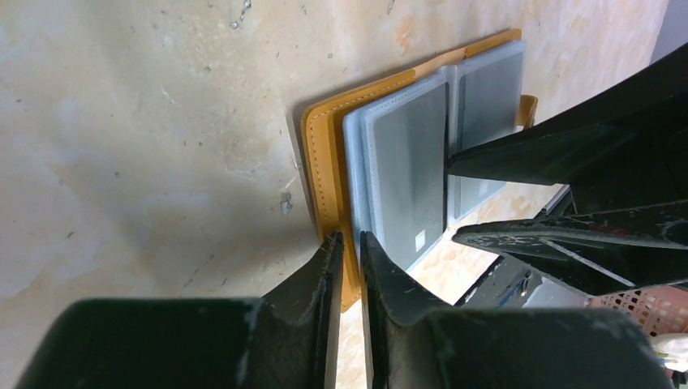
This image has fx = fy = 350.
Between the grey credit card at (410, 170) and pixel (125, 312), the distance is 0.139 meters.
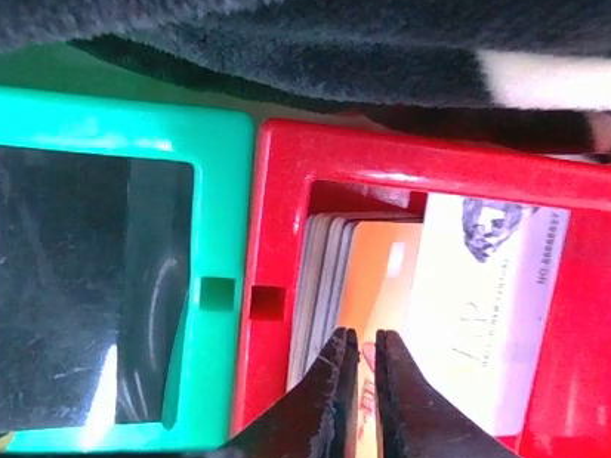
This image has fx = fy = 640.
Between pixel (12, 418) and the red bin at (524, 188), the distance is 0.161 meters.
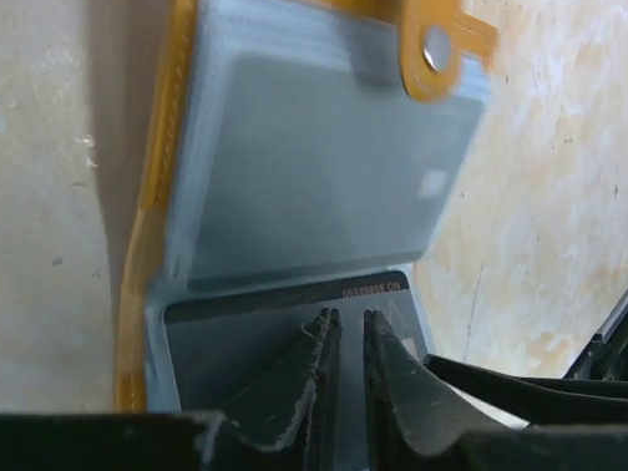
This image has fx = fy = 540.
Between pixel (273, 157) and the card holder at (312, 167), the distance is 0.011 meters.
